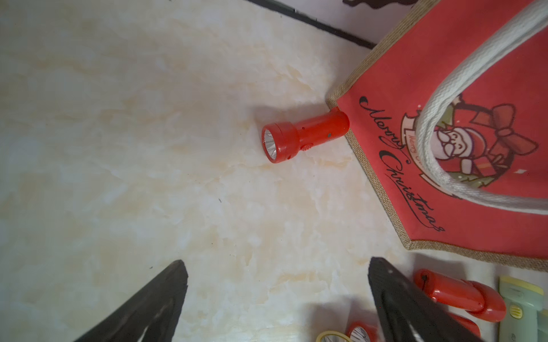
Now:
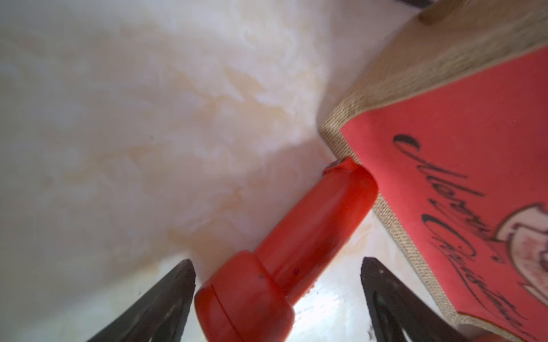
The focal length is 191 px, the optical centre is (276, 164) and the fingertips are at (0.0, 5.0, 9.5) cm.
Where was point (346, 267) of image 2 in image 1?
[333, 173]
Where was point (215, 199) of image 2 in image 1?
[274, 112]
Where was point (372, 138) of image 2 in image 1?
[351, 104]
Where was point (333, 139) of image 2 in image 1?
[332, 105]
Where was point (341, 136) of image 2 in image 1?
[336, 103]
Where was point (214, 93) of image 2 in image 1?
[281, 73]
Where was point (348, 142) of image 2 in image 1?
[340, 108]
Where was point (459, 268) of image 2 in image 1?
[402, 190]
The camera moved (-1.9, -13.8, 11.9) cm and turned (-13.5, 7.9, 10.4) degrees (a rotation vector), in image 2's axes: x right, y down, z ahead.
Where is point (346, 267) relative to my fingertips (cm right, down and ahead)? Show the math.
Same point in image 1: (333, 173)
Lens distortion: small
Corrected for the turn = (333, 173) rotated by (13.5, -7.9, -10.4) degrees = (303, 120)
Shift in y = 120 - 267 = -147 px
Pixels from centre = 120 - 164 = -44 px
Depth = (focal length * move down - pixels from centre * move ahead) / shift = (191 * (-13.8) - (-44) * 11.9) / (-147) = (-2635.8 - (-523.6)) / (-147) = -2112.2 / (-147) = 14.4 cm
Right of the camera: about 5.3 cm
Down from the camera: about 7.3 cm
Offset = (right, down, depth) - fingertips = (5.3, 7.3, 14.4) - (0.0, 5.0, 9.5) = (5.3, 2.3, 4.9) cm
Between the fingers? no
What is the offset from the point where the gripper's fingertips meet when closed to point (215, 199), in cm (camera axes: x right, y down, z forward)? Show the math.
Same point in image 1: (274, 112)
Lens distortion: small
Corrected for the turn = (274, 112) rotated by (13.5, -7.9, -10.4) degrees = (231, 62)
Shift in y = 62 - 199 = -137 px
Pixels from centre = 62 - 164 = -102 px
Depth = (focal length * move down - pixels from centre * move ahead) / shift = (191 * (-13.8) - (-102) * 11.9) / (-137) = (-2635.8 - (-1213.8)) / (-137) = -1422 / (-137) = 10.4 cm
Right of the camera = (x - centre x) * depth / focal length = (215 - 276) * 10.4 / 191 = -3.3 cm
Down from the camera = (y - centre y) * depth / focal length = (199 - 164) * 10.4 / 191 = 1.9 cm
Offset = (right, down, depth) - fingertips = (-3.3, 1.9, 10.4) - (0.0, 5.0, 9.5) = (-3.3, -3.1, 0.9) cm
Between the fingers? no
